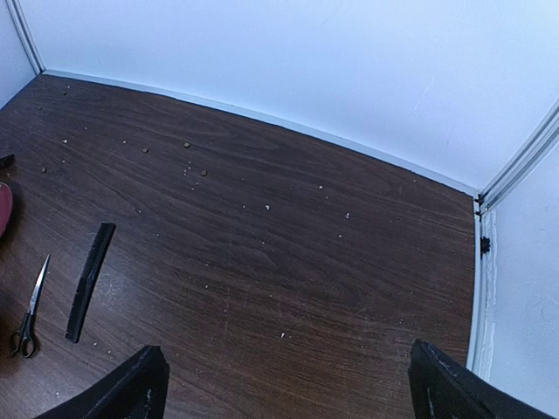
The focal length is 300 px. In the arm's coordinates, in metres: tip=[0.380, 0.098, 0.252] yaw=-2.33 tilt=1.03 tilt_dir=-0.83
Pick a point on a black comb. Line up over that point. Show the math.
Black comb: pixel (88, 278)
Going straight down, the gripper lands at: (265, 382)
Gap right in the image ≈ -0.234 m
Gap up in the image ≈ 0.103 m
Image right, in the arm's axes = (cos(yaw), sin(yaw)) = (cos(-2.33), sin(-2.33)) = (-0.688, -0.725)
Image up, in the arm's axes = (-sin(yaw), cos(yaw)) = (0.725, -0.688)
Move = gap right × image right + gap up × image up = -0.234 × (-0.688, -0.725) + 0.103 × (0.725, -0.688) = (0.236, 0.099) m
New position = tip + move = (0.380, 0.098) + (0.236, 0.099) = (0.616, 0.197) m
Distance to move = √(0.236² + 0.099²) = 0.256 m
Lined up before the move (within 0.02 m)? 0.256 ≥ 0.02, so no
